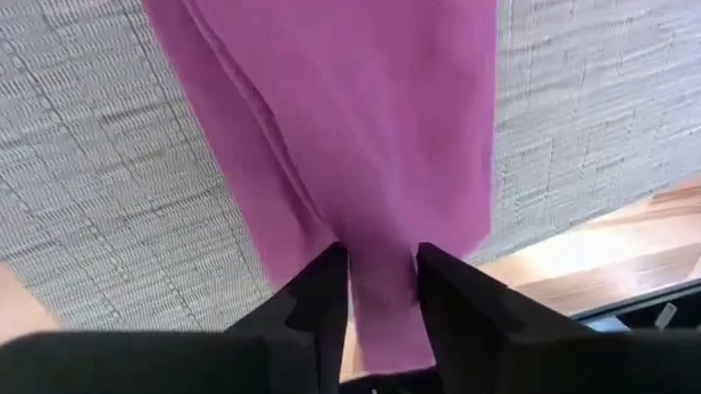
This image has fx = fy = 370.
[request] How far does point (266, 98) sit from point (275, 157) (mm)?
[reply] 22 millimetres
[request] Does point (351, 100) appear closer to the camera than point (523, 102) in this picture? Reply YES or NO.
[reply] YES
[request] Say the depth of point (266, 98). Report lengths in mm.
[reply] 118 millimetres
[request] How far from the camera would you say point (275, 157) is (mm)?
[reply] 131 millimetres
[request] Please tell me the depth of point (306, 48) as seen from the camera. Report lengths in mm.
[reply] 116 millimetres
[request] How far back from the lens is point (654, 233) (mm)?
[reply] 278 millimetres
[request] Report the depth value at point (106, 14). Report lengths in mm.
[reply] 101 millimetres
